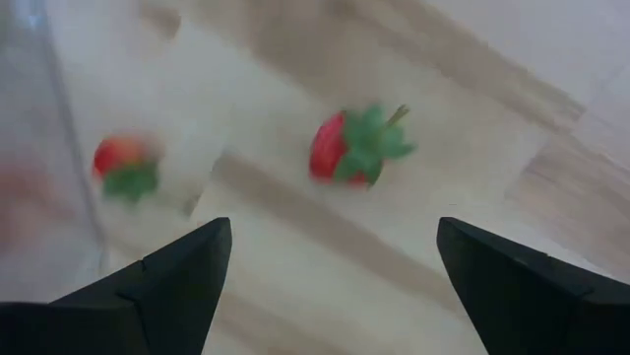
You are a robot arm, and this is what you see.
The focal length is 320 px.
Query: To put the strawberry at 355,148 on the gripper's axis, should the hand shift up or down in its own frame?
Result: up
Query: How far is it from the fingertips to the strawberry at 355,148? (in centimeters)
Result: approx 3.5 cm
